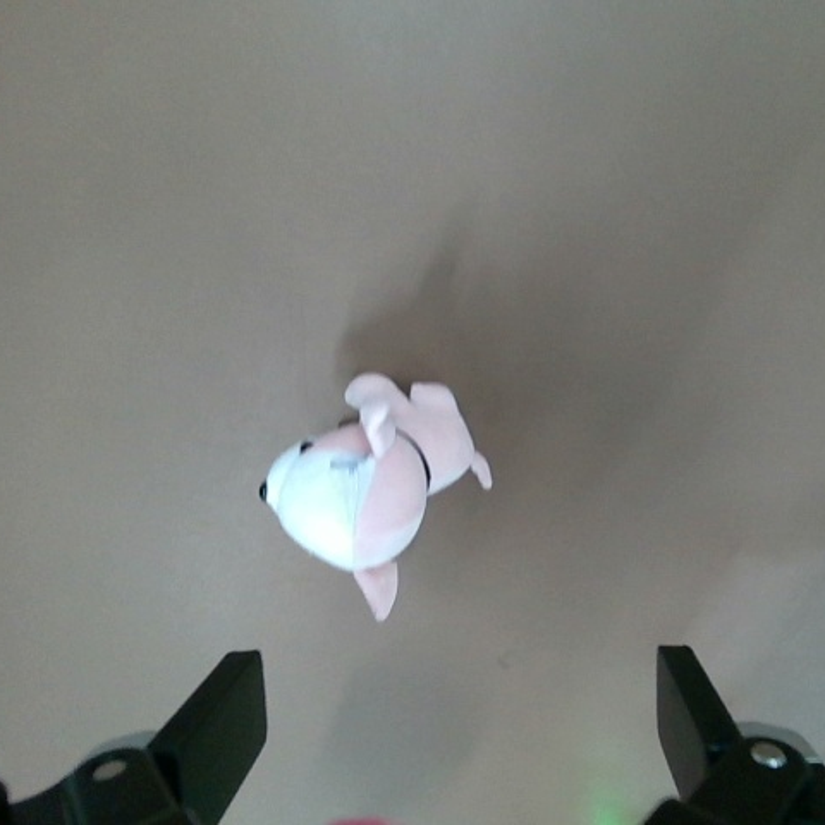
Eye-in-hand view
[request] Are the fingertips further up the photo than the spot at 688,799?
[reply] Yes.
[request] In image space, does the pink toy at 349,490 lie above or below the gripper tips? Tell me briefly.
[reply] The pink toy at 349,490 appears above the gripper tips in the photo.
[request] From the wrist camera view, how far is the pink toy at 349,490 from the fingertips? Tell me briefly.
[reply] The gap between the jaw tips and the pink toy at 349,490 is about 29.2 cm.
